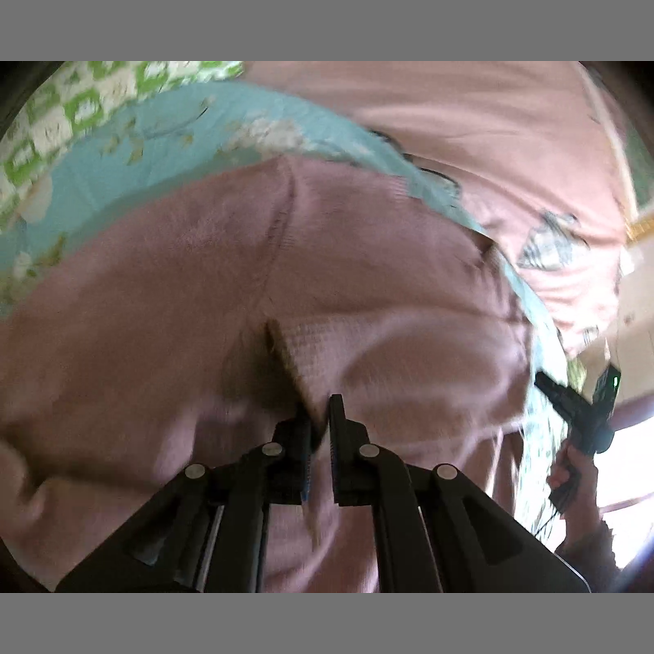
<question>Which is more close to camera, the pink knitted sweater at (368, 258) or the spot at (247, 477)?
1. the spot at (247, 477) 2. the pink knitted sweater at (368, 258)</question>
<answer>1.</answer>
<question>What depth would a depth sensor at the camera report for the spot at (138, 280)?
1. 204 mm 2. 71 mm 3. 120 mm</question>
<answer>3.</answer>
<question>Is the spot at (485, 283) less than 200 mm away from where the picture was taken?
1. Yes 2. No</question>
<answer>2.</answer>
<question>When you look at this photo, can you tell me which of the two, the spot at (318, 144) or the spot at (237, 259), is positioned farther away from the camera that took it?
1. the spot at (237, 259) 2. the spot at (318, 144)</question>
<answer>2.</answer>
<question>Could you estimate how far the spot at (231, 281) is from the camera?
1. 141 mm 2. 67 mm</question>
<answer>1.</answer>
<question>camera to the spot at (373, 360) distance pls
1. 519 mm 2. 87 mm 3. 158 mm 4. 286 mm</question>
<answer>3.</answer>
